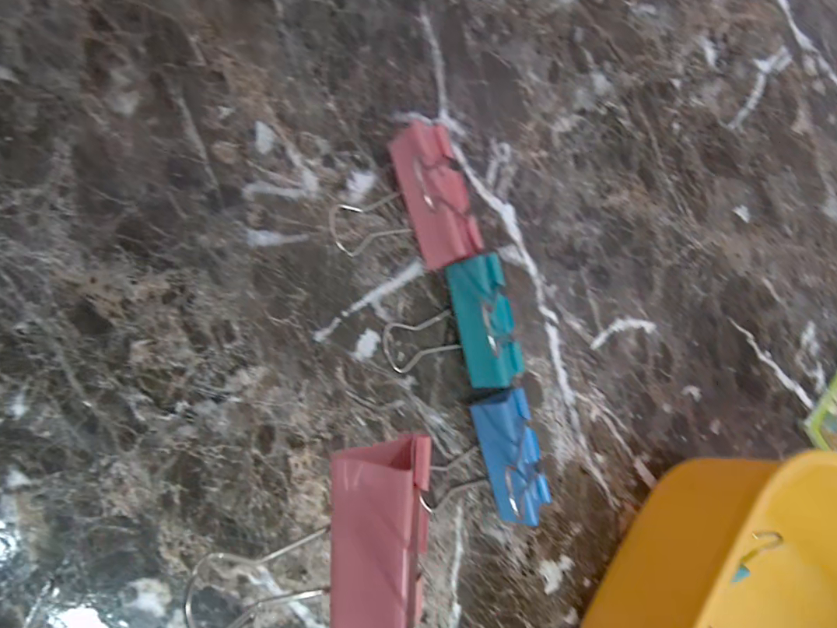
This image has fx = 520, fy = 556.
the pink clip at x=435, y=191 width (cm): 2.6
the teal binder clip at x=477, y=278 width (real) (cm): 2.4
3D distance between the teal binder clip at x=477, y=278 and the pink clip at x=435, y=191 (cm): 3.5
